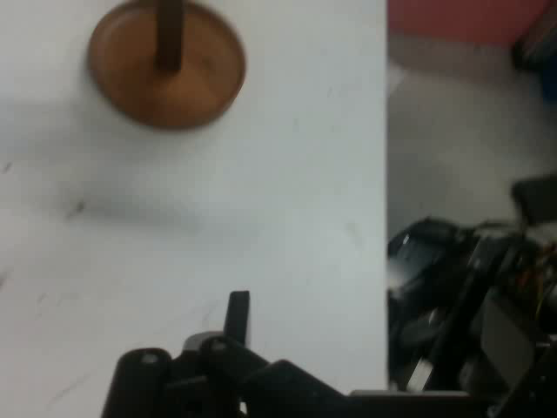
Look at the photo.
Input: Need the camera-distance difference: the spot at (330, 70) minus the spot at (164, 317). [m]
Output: 0.123 m, approximately.
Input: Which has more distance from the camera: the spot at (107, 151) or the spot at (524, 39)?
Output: The spot at (524, 39) is the farther one.
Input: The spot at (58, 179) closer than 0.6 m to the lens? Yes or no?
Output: Yes
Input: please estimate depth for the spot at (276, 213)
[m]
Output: 0.476 m.
